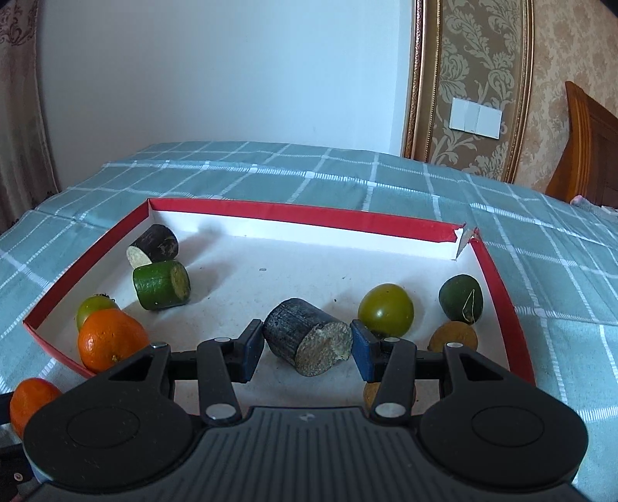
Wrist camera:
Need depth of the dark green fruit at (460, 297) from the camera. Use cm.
Roughly 16.7 cm from the viewpoint.

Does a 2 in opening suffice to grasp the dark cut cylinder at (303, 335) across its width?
Yes.

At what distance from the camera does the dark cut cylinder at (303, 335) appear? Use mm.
Somewhere near 122 mm.

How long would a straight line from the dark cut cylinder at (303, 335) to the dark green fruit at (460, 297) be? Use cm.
roughly 11.0 cm

